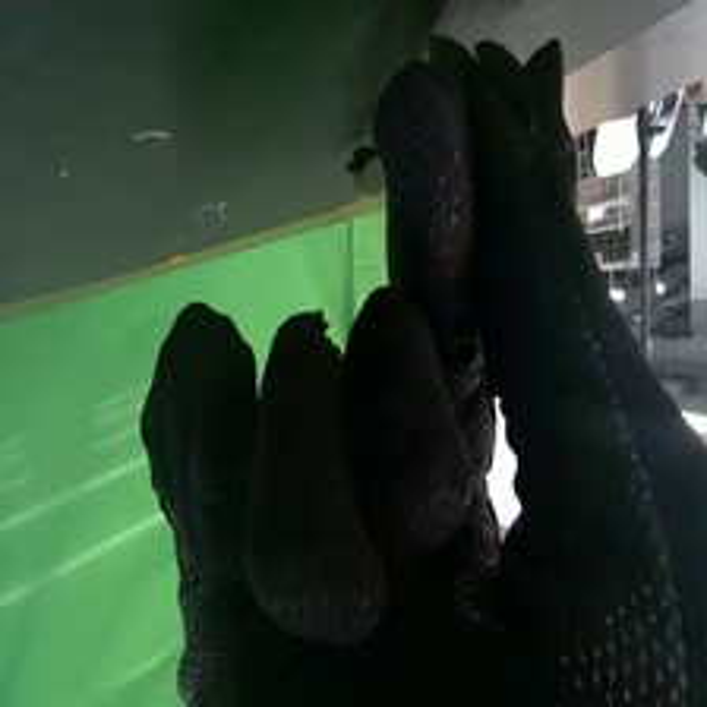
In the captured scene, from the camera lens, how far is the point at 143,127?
0.09 m

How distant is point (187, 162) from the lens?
11.7 cm

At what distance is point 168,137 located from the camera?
98 millimetres

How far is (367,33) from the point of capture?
83 millimetres

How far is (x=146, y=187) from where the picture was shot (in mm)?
127

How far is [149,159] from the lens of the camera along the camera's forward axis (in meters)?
0.11

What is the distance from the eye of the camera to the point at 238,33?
0.07 m

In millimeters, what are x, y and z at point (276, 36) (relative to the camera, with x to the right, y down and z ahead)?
(-17, -37, 74)

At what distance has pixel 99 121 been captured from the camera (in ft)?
0.27

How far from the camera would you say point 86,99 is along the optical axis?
73mm

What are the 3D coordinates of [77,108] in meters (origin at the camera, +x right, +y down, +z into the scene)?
(-0.059, -0.029, 0.075)
